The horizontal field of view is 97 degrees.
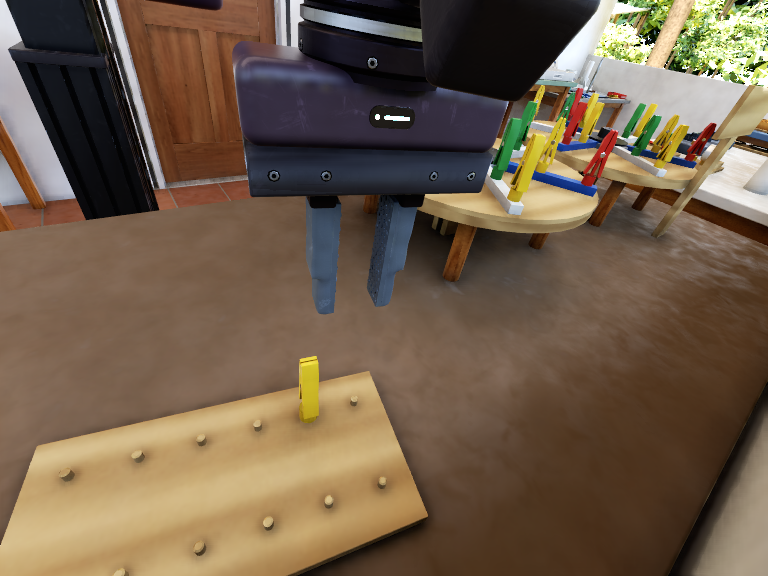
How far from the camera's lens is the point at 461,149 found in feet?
0.51

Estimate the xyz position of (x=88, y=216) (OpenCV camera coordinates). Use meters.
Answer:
(-0.579, -0.140, 0.666)

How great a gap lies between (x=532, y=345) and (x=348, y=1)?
15.25 inches

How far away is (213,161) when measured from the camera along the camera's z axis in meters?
2.23

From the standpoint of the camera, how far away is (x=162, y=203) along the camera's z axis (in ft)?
6.45

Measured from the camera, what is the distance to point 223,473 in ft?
0.80

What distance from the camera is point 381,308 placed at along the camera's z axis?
1.368 ft

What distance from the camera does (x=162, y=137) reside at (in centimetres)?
199.9

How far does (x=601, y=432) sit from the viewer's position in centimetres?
32.6

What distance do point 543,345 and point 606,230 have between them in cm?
43.7

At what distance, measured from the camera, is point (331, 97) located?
0.12m

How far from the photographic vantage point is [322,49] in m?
0.12

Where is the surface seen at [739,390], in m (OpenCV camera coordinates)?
(0.416, 0.120, 0.397)

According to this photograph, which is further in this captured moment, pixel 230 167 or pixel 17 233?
pixel 230 167

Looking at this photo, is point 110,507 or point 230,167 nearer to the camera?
point 110,507

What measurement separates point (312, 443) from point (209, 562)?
91 millimetres

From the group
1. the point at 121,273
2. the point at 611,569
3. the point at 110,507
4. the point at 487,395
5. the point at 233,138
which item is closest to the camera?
the point at 110,507

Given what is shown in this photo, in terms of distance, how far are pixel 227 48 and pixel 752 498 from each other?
256.2 cm

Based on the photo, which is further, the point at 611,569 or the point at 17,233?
the point at 17,233

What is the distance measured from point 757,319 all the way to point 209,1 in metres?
0.98

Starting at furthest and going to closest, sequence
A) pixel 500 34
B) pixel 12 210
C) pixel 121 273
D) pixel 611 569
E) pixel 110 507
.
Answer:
pixel 12 210, pixel 121 273, pixel 611 569, pixel 110 507, pixel 500 34

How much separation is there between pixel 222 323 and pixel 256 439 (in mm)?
146

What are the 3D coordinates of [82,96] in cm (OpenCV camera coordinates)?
(-49.5, -31.4, 55.8)
